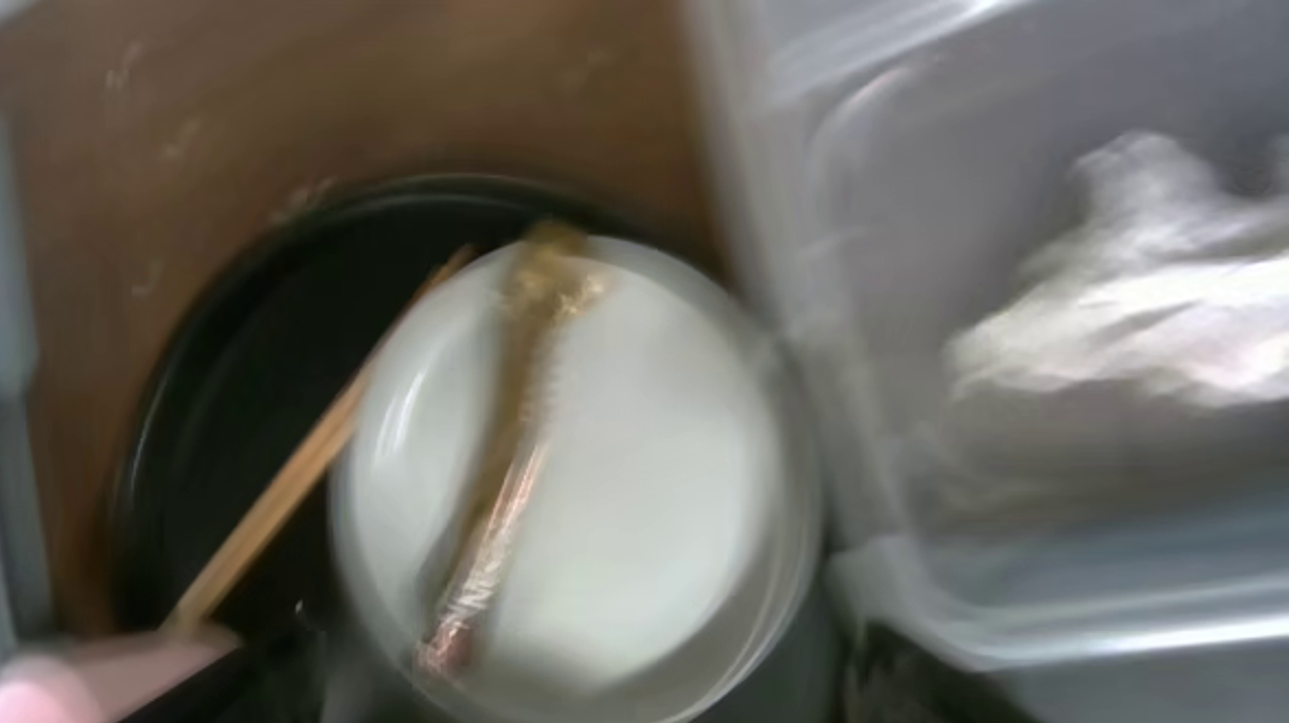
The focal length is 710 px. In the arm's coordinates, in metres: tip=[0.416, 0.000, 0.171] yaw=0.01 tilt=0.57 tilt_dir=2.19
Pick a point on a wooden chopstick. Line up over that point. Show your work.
Wooden chopstick: at (332, 430)
Where the gripper would land: (748, 504)
Offset right in the image ~ -0.188 m
Offset up in the image ~ 0.023 m
Image right, in the arm's axes = (cos(yaw), sin(yaw)) = (cos(0.01), sin(0.01)) = (1.000, 0.010)
Image up, in the arm's axes = (-sin(yaw), cos(yaw)) = (-0.010, 1.000)
Move = offset right * image right + offset up * image up = -0.188 * (1.000, 0.010) + 0.023 * (-0.010, 1.000) = (-0.188, 0.021) m
New position = tip + move = (0.416, 0.000) + (-0.188, 0.021) = (0.228, 0.021) m
Length of the move = sqrt((-0.188)**2 + 0.021**2) = 0.189 m
Already lined up (within 0.02 m)? 0.189 >= 0.02, so no
